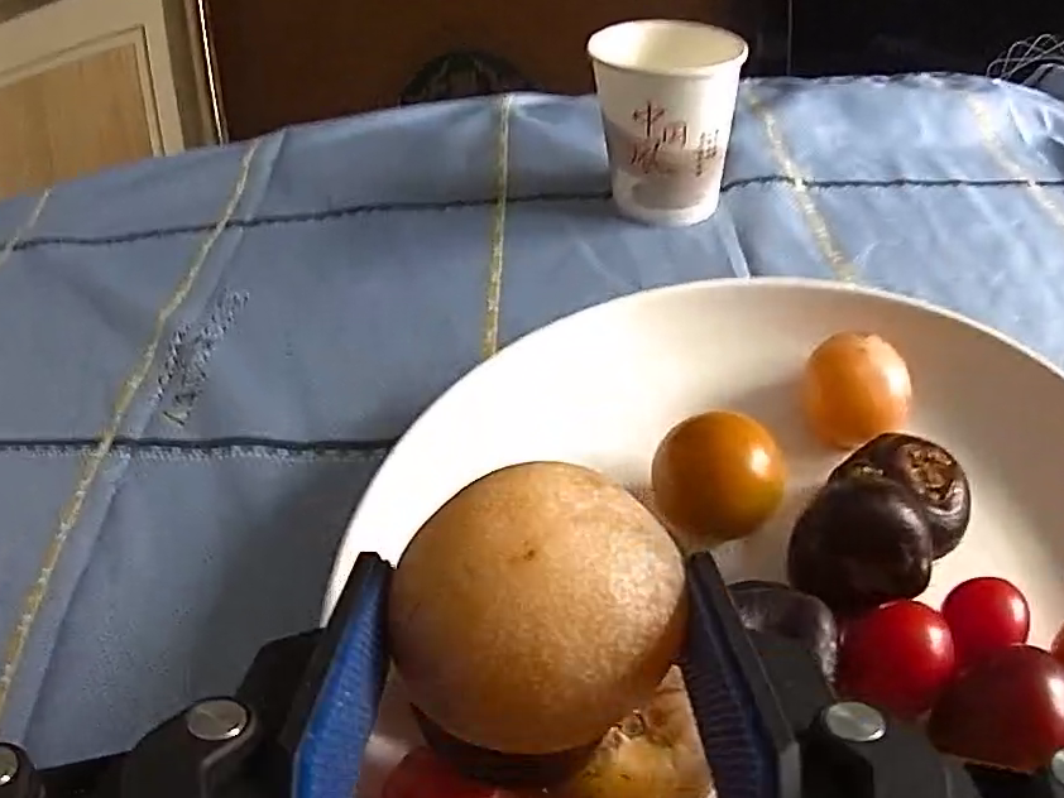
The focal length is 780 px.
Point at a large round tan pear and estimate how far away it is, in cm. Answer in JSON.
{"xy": [537, 606], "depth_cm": 10.1}
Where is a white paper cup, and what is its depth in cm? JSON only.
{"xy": [666, 120], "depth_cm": 32.6}
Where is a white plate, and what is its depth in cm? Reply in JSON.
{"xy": [544, 360], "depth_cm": 24.9}
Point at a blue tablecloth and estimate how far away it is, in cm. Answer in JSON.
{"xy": [63, 436], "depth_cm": 28.9}
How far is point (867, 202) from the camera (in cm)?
37.4
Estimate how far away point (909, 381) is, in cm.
24.1
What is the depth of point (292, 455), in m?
0.274
